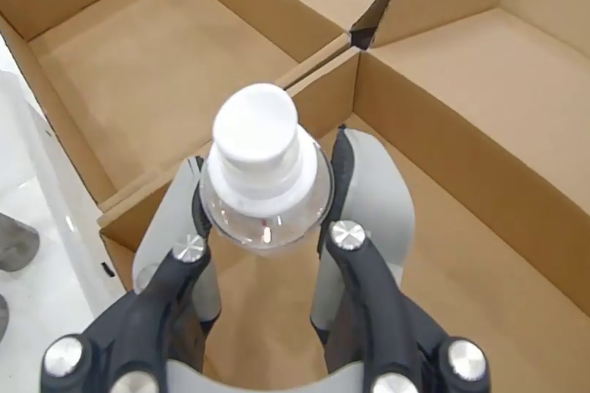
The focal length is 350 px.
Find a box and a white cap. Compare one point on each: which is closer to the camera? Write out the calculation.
Box: pixel (576, 155), depth ≈ 20.0 cm
White cap: pixel (261, 161), depth ≈ 7.9 cm
Depths: 7.9 < 20.0
Answer: white cap
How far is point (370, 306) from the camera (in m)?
0.073
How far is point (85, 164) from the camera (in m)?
0.257
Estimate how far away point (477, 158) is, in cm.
21.5
